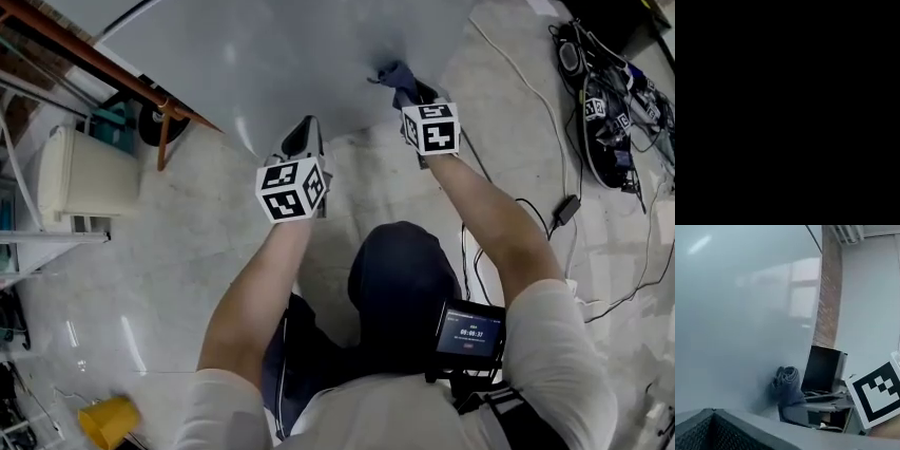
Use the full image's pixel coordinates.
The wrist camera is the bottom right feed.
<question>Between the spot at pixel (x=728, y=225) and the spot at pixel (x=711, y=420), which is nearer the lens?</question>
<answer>The spot at pixel (x=711, y=420) is closest.</answer>
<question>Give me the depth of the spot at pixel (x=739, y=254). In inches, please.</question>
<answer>Approximately 6.0 inches.</answer>
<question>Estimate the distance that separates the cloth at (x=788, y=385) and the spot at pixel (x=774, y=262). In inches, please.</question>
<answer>Around 7.7 inches, point to point.</answer>
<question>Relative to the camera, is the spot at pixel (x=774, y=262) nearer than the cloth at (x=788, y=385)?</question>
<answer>Yep</answer>
